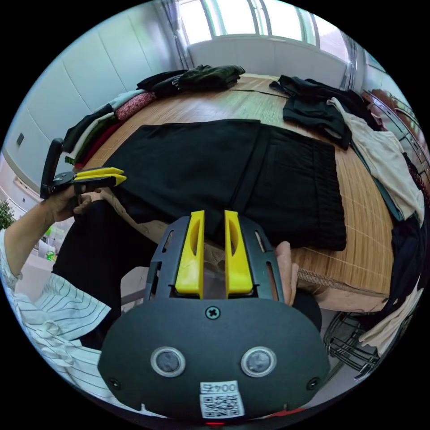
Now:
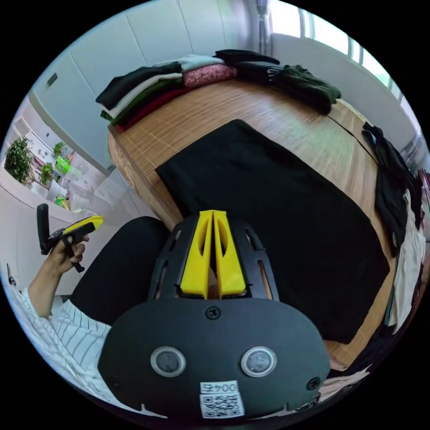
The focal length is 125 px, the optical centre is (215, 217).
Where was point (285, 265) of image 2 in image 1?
[167, 177]
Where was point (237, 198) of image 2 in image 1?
[137, 160]
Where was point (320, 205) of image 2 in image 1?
[197, 135]
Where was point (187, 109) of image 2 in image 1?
[121, 134]
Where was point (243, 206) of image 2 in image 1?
[140, 162]
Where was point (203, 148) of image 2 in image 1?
[122, 148]
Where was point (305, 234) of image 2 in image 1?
[183, 153]
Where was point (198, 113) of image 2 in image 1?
[126, 133]
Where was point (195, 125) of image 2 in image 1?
[123, 141]
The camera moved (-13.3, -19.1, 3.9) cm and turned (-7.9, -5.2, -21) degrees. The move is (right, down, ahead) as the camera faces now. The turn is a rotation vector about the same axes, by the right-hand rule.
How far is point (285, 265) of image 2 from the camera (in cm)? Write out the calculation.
In image 1: (167, 177)
Lens distortion: too large to triangulate
Depth by eye ≈ 15.8 cm
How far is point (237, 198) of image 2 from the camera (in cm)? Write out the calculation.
In image 1: (137, 160)
Lens distortion: too large to triangulate
Depth by eye ≈ 19.6 cm
